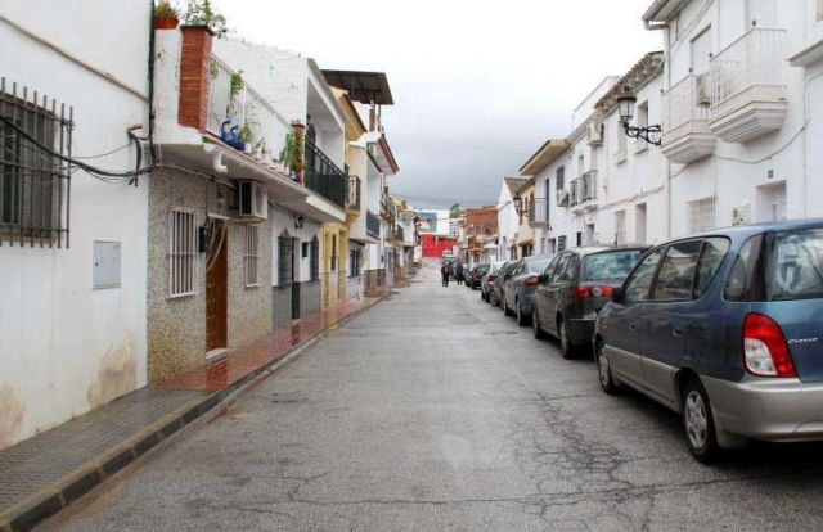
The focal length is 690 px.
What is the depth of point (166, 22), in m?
7.633
